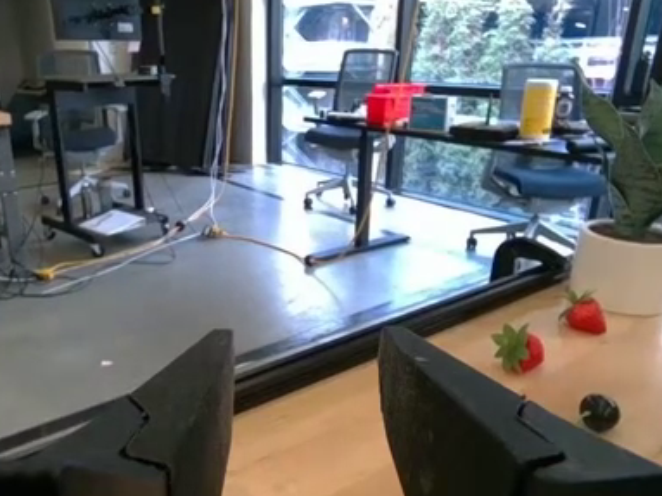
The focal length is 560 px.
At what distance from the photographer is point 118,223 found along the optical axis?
3.053 metres

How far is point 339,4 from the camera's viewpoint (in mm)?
4238

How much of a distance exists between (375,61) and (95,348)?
258.8 centimetres

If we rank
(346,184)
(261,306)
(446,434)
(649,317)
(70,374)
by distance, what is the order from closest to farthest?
(446,434) → (649,317) → (70,374) → (261,306) → (346,184)

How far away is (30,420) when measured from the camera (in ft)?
5.347

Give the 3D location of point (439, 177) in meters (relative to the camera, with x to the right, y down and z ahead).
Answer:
(0.705, -0.470, 3.852)

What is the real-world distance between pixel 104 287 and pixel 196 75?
94.86 inches

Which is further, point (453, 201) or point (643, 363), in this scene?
point (453, 201)

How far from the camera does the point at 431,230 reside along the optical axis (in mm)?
3591

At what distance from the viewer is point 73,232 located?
295.2cm

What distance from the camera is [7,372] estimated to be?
1.866 m

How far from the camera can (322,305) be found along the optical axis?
2.528m

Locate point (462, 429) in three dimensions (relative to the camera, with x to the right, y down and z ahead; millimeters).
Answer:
(16, 23, 73)

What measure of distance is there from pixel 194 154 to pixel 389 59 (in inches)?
70.82

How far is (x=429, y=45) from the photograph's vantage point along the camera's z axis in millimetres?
3880

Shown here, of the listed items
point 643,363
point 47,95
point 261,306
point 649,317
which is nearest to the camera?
point 643,363

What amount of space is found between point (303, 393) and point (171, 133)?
4448mm

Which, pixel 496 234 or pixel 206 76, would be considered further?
pixel 206 76

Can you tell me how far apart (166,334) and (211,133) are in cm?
268.0

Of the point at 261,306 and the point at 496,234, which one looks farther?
the point at 496,234

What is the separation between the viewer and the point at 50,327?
2.184 m

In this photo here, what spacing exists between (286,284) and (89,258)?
3.595ft

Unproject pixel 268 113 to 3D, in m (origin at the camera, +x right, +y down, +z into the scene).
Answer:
(-0.556, -1.174, 4.872)
